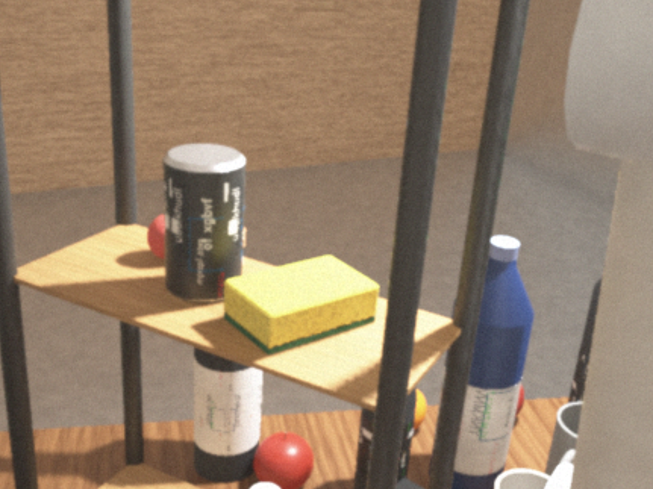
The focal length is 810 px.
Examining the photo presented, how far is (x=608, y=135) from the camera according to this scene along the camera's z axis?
0.36m

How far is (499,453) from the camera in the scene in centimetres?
91.3

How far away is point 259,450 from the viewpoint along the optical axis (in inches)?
36.13

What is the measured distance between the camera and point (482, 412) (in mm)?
882

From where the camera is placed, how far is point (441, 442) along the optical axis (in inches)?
28.57

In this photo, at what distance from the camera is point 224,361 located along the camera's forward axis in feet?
2.87
